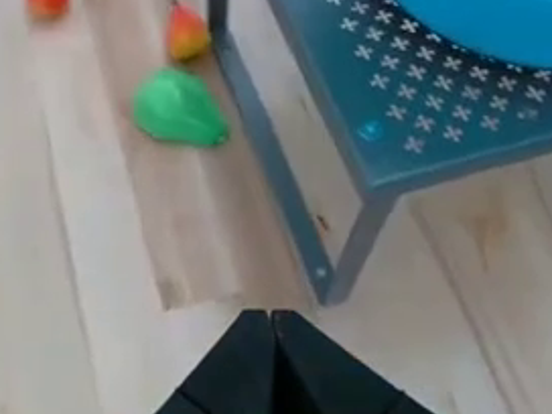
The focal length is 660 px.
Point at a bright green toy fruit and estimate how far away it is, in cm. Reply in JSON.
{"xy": [177, 112], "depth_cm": 40.7}
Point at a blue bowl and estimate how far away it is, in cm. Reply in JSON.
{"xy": [546, 25], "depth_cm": 22.1}
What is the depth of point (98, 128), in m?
0.42
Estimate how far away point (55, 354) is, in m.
0.35
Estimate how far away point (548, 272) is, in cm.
36.9
